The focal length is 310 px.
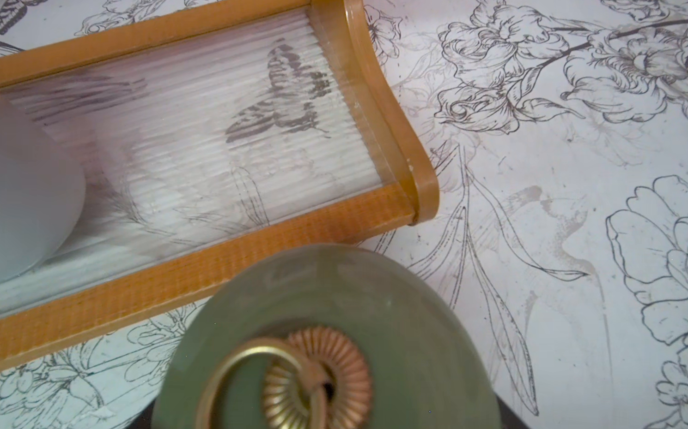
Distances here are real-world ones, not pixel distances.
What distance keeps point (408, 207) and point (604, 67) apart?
7.50 inches

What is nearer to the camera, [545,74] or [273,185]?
[273,185]

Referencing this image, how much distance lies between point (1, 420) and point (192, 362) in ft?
0.492

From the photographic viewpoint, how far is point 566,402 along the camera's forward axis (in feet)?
0.478

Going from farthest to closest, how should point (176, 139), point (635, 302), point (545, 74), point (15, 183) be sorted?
point (545, 74) → point (176, 139) → point (635, 302) → point (15, 183)

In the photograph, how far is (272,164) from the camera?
0.190 metres

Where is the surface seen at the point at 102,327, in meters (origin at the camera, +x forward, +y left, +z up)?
(0.129, 0.105, -0.046)

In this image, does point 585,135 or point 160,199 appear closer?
point 160,199

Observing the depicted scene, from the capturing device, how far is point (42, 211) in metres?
0.132

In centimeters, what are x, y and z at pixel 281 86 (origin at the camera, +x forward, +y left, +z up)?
(21.5, 4.5, 8.3)

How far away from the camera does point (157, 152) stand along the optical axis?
19.1 cm

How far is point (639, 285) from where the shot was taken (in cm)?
16.9

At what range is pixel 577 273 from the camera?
0.170 m

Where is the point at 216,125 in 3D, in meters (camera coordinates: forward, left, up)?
(0.200, 0.085, 0.055)

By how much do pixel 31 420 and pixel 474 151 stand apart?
0.264 meters

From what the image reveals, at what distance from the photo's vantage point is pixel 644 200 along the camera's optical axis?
0.618ft

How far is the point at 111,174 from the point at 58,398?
0.114m

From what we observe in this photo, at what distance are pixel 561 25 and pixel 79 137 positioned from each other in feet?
1.158

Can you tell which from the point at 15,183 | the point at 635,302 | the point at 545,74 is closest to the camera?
the point at 15,183

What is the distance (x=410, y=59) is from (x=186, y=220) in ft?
0.603

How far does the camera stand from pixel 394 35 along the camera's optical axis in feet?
0.781

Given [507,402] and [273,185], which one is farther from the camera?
[273,185]

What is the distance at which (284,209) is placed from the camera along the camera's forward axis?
17.9cm
